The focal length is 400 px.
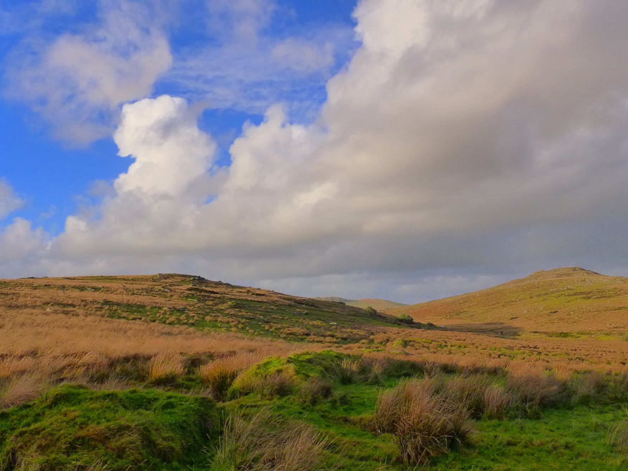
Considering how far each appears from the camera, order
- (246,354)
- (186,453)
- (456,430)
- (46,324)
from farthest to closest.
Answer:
(46,324) → (246,354) → (456,430) → (186,453)

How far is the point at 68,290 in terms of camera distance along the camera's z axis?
1914 inches

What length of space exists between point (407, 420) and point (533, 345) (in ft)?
132

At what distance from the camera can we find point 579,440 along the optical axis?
6417mm

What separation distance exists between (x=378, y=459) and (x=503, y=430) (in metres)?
2.98

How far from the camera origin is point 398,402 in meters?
6.38

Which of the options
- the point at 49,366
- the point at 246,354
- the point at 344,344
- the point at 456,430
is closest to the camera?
the point at 456,430

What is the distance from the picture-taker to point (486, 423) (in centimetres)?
710

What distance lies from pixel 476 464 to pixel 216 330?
27488mm

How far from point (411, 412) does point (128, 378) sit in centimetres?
598

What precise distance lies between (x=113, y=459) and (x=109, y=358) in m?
6.35

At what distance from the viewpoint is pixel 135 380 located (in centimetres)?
852

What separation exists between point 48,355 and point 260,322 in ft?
101

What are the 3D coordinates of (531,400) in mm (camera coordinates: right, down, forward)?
(4742, 3598, 8539)

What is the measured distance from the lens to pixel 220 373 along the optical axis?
8.66m

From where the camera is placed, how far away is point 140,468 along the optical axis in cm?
417

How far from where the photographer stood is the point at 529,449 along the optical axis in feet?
19.2

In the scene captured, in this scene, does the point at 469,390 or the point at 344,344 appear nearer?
the point at 469,390

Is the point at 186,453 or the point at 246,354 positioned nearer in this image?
the point at 186,453

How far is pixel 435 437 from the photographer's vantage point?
215 inches

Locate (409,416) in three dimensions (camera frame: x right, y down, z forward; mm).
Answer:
(1387, 2639, 5733)

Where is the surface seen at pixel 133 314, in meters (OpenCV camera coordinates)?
(-15.35, 6.75, 34.14)

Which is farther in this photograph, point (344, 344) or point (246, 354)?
point (344, 344)
